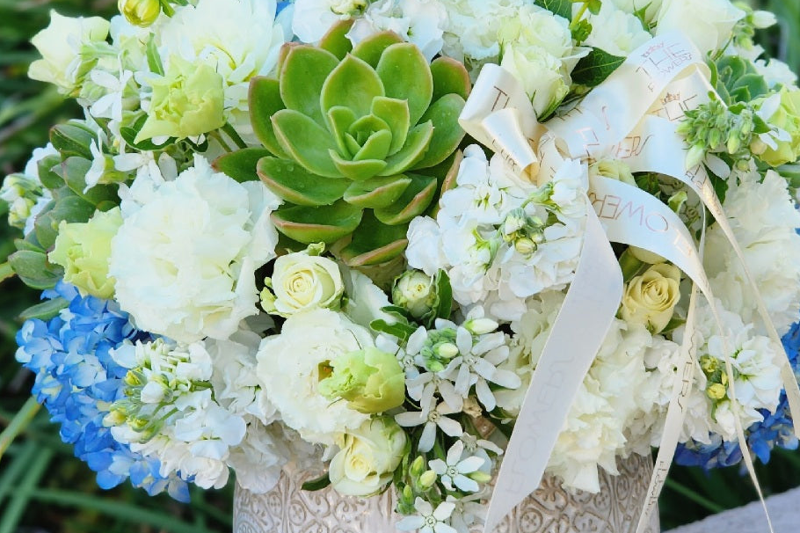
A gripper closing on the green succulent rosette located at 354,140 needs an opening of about 3.4 inches.
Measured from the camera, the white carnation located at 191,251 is 29.4 inches away.
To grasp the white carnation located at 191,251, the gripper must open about 2.4 inches.
